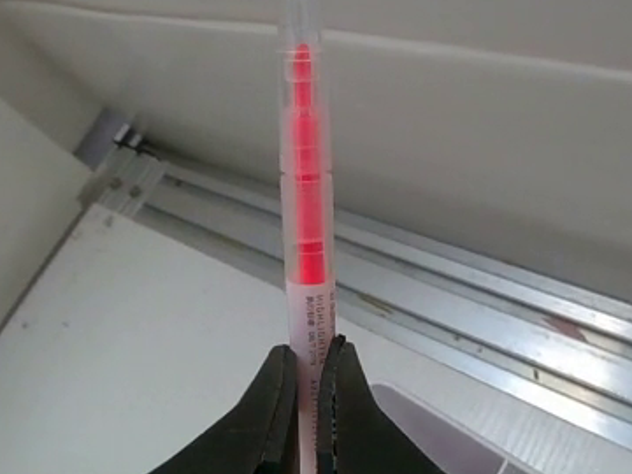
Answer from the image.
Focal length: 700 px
Query: Depth-wise, point column 306, row 418 or point column 34, row 408: which comes first?
Result: point column 306, row 418
Query: Depth-wise, point column 316, row 83 or point column 446, row 234: which comes first?
Result: point column 316, row 83
Query: Depth-wise, point column 64, row 11 or point column 297, row 92: which comes first?
Result: point column 297, row 92
Query: Please estimate how far point column 316, row 83 lies from point column 64, row 11. (in m)
Result: 0.38
Query: what depth is point column 373, row 118 at
(in m)
Result: 0.34
Query: What's the straight distance from point column 297, row 92 over to point column 446, row 234, in m?
Result: 0.30
